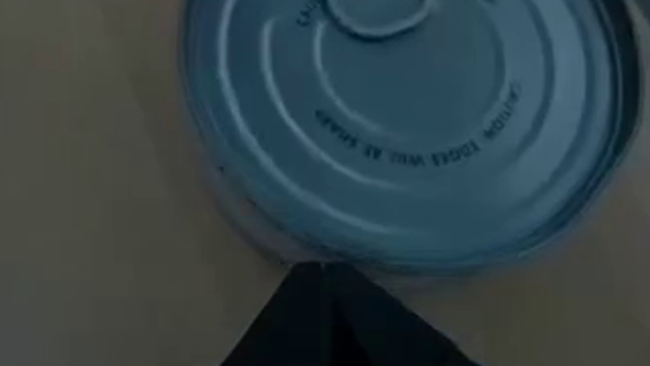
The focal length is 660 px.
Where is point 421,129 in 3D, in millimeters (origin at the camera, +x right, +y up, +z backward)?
(17, 10, -124)

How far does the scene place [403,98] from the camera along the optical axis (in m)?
0.125

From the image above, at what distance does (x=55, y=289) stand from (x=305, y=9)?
7.6 cm

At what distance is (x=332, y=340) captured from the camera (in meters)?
0.080

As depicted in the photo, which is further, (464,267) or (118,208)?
(118,208)

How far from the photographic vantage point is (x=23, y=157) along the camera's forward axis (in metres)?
0.138

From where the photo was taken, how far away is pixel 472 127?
0.125 meters

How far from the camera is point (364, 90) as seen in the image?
0.408ft

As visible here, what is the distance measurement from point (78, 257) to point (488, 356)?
8.9cm

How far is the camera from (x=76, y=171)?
139 millimetres

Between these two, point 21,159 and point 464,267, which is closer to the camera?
point 464,267

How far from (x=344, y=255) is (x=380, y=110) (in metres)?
0.028

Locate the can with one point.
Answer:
(305, 251)

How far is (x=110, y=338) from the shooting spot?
0.428 ft

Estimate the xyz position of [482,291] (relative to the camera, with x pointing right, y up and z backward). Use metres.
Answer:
(0.034, -0.024, -0.147)

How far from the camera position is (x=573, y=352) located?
146 mm

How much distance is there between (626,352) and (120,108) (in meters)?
0.123

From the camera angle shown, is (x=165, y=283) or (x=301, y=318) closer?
(x=301, y=318)
